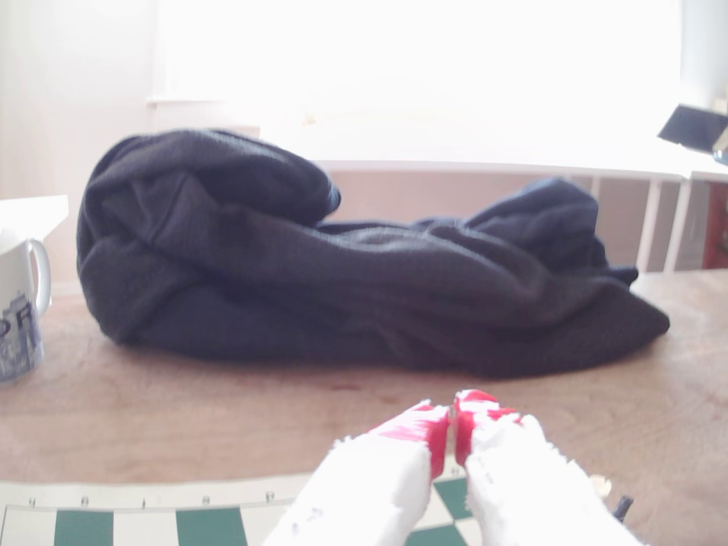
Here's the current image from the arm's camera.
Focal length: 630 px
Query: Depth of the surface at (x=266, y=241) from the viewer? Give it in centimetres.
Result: 46 cm
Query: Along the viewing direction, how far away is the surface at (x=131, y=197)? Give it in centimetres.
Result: 46 cm
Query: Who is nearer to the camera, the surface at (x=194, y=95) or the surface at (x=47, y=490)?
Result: the surface at (x=47, y=490)
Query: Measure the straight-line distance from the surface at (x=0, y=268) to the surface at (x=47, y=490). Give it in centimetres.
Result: 17 cm
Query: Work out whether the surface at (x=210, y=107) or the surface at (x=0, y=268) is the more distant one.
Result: the surface at (x=210, y=107)
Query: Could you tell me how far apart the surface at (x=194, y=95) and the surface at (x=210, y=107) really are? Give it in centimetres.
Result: 7 cm
